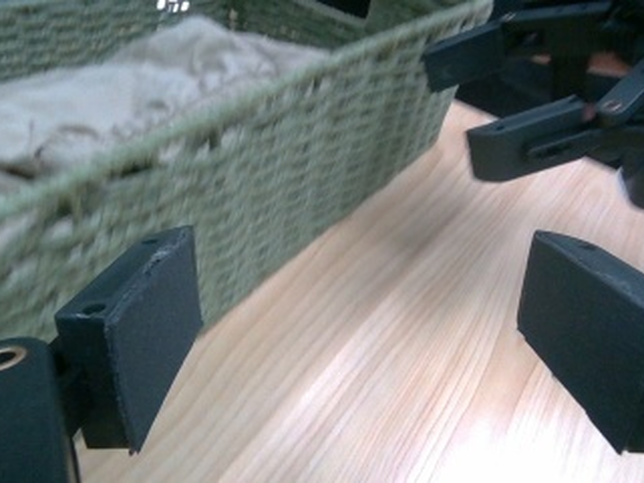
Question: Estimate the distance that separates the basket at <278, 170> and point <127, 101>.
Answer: Just about 18.3cm.

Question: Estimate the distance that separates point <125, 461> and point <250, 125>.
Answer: Just about 14.1cm.

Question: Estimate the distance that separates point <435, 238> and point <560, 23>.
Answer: Just about 13.9cm.

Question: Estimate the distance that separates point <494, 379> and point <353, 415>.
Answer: Just about 7.7cm.

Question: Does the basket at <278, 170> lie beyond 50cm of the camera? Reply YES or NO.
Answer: NO

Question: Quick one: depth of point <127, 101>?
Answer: That's 31.1cm.

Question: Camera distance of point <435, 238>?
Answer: Estimated at 29.2cm.

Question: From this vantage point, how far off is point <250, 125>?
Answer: About 15.9cm from the camera.

